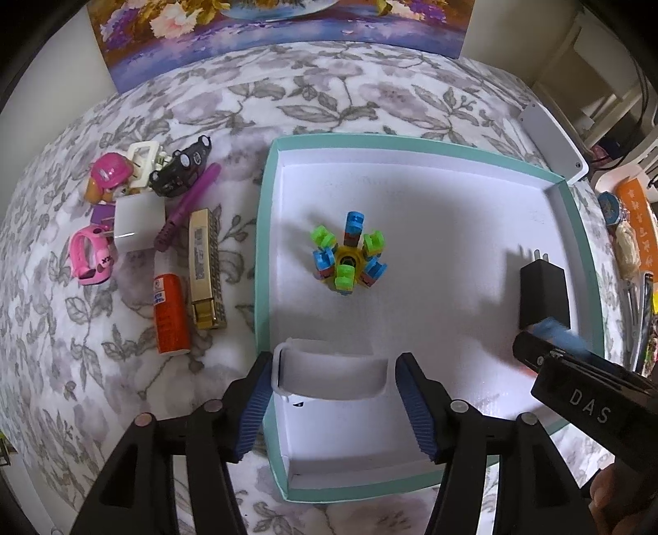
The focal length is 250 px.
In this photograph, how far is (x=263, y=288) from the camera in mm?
133

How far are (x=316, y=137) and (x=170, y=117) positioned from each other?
0.603ft

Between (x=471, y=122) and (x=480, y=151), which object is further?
(x=471, y=122)

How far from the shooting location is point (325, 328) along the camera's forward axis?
0.152 meters

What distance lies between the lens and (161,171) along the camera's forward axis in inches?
5.27

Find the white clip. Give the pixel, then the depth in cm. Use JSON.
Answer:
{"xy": [329, 375], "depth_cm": 10.0}

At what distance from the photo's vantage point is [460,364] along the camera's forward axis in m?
0.149

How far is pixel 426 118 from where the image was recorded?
0.198 metres

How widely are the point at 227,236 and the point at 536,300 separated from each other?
227mm

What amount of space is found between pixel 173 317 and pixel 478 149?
0.253 meters

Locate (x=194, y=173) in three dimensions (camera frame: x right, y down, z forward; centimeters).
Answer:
(-10.2, -8.5, 15.2)

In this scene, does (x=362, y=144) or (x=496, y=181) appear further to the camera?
(x=496, y=181)

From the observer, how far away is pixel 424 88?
0.686ft

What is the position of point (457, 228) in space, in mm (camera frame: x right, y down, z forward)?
(93, -46, 170)

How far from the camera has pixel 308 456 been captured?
13.5 cm

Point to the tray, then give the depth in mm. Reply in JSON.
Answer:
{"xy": [263, 263], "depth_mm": 136}

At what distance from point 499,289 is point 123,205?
28.5 centimetres

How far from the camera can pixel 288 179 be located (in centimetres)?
17.3

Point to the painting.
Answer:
(279,37)

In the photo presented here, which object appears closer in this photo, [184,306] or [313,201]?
[184,306]
